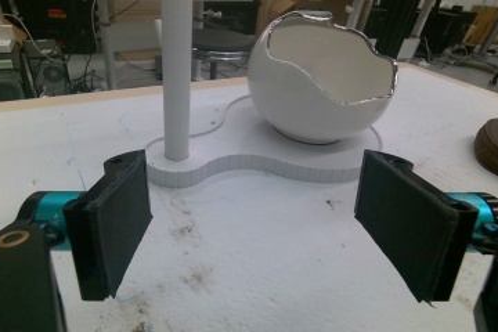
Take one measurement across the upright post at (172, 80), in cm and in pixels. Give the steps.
Actual size ~ 1.9 cm
Endpoints: (163, 80), (190, 80)
Size in pixels = 190 - 163 = 27 px
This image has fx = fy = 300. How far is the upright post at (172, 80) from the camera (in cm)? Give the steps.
Distance = focal length * actual size / size in pixels = 300 * 1.9 / 27 = 21.1 cm
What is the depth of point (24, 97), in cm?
118.4
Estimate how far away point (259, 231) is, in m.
0.207
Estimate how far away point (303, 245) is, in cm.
20.1
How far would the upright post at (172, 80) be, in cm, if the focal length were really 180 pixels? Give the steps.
Distance = focal length * actual size / size in pixels = 180 * 1.9 / 27 = 12.7 cm
